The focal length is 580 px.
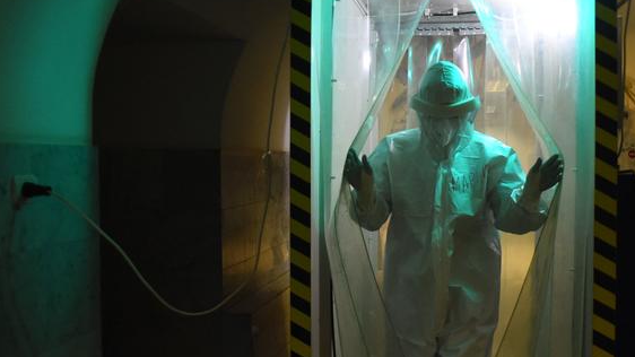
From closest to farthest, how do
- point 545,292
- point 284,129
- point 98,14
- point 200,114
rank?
1. point 545,292
2. point 98,14
3. point 200,114
4. point 284,129

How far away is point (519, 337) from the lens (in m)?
2.20

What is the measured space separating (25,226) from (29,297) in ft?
1.01

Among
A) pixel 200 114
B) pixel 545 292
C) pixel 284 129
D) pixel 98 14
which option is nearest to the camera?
pixel 545 292

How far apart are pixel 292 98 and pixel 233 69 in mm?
1488

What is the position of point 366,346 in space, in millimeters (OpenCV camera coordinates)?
(189, 645, 2246)

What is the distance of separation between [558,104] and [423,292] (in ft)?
2.97

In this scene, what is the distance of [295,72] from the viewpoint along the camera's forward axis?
7.23ft

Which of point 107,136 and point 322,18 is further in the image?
point 107,136

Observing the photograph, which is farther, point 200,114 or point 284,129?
point 284,129

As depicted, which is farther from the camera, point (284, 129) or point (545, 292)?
point (284, 129)

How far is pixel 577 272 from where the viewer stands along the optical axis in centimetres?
219

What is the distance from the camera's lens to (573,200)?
7.30 ft

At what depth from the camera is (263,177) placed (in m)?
4.23

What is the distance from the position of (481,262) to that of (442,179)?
0.36 meters

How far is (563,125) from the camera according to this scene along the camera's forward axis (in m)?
2.26

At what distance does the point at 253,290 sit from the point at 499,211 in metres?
2.05

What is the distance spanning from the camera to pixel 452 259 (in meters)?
2.29

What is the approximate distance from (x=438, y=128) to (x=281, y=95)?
2154 mm

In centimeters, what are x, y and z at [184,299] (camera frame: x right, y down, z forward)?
(-81, 74, 355)

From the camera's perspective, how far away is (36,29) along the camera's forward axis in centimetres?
247

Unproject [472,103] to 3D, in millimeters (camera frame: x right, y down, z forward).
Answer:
(619, -300, 2324)

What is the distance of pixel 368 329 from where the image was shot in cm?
229
